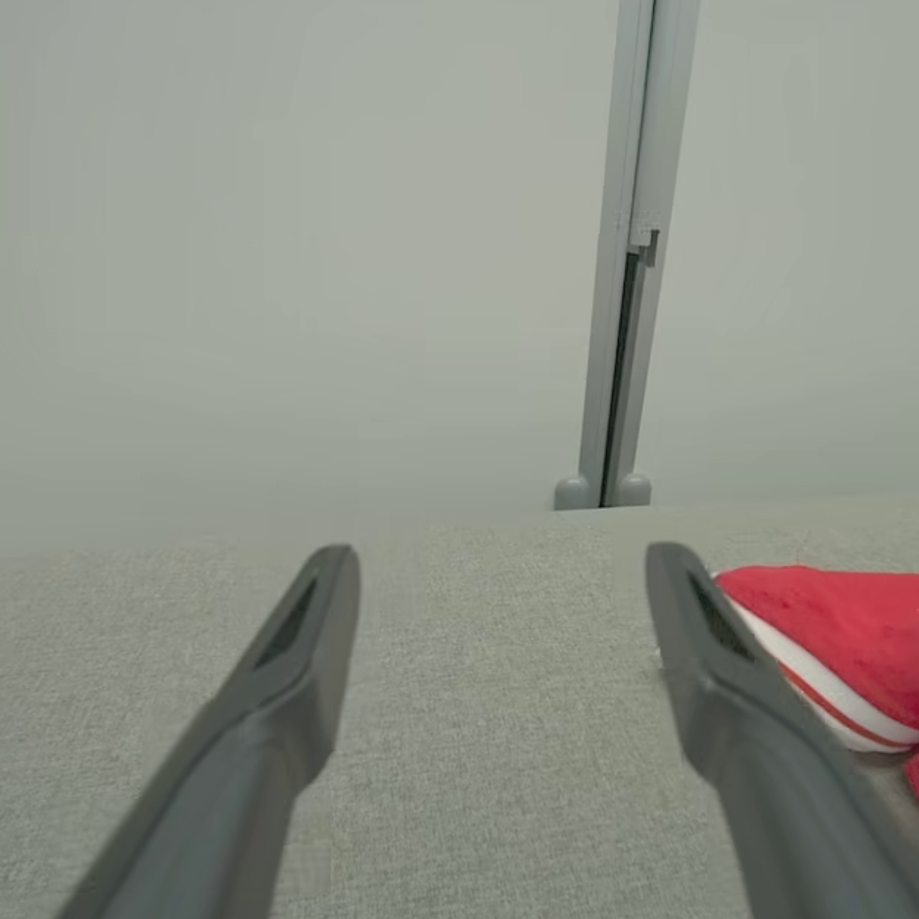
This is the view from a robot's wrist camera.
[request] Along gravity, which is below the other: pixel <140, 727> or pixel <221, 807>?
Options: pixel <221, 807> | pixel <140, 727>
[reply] pixel <140, 727>
